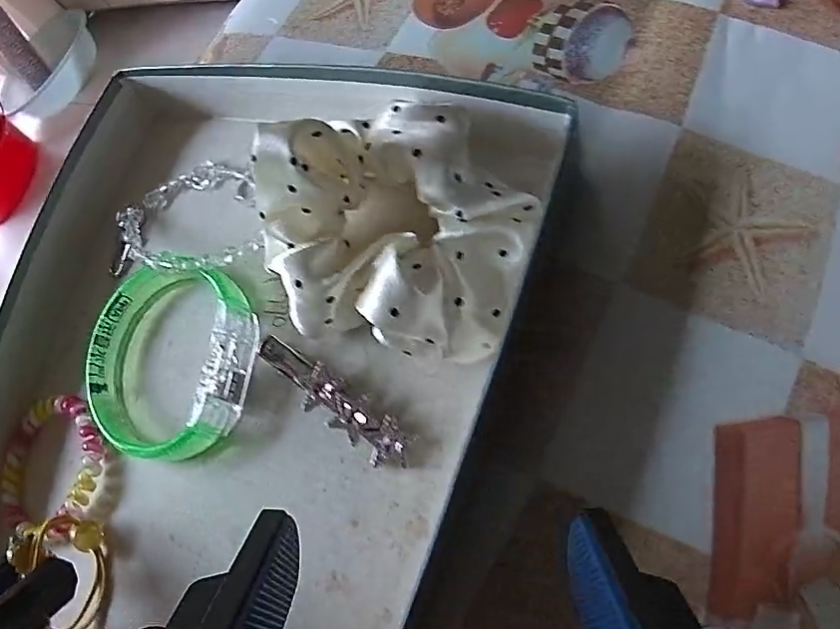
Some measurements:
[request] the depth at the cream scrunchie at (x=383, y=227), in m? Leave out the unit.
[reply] 0.190
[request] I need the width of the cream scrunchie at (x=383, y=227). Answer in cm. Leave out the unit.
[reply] 8.5
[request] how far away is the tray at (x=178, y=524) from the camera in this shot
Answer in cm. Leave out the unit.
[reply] 20.6
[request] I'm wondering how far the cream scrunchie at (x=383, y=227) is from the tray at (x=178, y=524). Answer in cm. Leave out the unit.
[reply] 12.9
